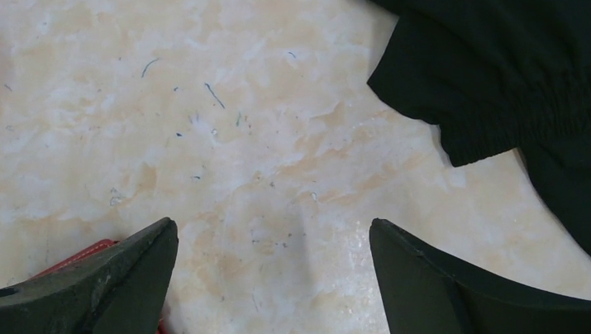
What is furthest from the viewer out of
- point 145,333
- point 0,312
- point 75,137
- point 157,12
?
point 157,12

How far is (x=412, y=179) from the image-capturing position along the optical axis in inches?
10.28

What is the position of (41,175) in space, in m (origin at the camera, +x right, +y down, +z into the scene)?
(-0.180, 0.006, 0.246)

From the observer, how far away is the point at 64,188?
0.245 metres

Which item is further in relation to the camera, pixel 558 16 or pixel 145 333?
pixel 558 16

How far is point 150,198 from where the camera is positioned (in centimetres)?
24.7

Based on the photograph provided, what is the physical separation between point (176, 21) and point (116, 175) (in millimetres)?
126

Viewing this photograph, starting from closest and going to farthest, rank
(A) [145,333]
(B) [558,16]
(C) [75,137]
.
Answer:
(A) [145,333] < (B) [558,16] < (C) [75,137]

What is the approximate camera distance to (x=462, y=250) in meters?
0.253

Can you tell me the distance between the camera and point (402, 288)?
113mm

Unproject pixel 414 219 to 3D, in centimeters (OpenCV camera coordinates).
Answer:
(8.4, 3.7, 25.5)

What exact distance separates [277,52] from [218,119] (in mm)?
69

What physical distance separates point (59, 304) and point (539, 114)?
0.267m

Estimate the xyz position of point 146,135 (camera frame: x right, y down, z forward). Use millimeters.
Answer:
(-108, -22, 256)

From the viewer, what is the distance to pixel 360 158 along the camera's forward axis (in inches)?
10.32

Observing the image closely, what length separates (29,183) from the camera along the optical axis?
0.245 m

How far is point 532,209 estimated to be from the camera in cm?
26.3

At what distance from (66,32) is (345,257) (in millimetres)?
268

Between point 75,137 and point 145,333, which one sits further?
point 75,137

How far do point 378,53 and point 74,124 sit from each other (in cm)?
23.3

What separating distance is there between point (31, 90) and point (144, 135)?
0.303 feet

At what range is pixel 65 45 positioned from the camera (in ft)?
0.874
